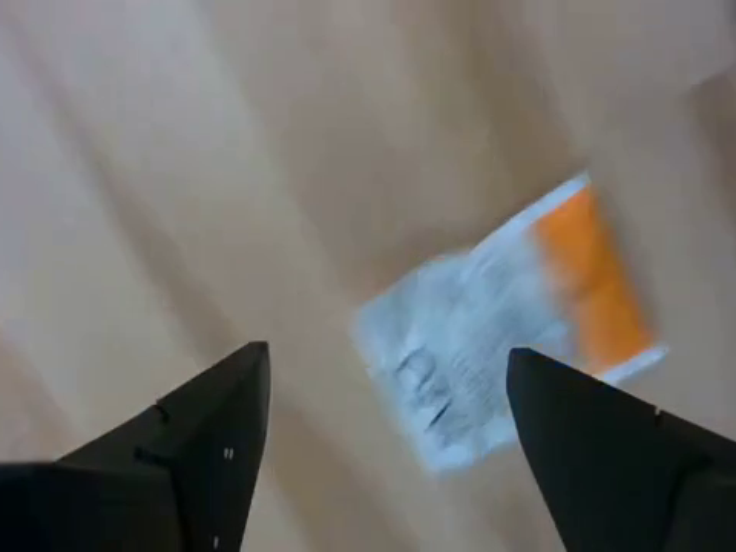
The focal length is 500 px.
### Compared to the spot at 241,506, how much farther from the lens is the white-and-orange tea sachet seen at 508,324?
6.7 cm

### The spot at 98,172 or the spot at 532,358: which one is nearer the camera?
The spot at 532,358

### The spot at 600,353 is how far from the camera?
16.1 cm

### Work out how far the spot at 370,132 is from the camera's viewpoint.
14.0 cm

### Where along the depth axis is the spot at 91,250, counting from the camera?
13.4 cm

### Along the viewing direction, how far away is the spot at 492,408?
15.9 cm

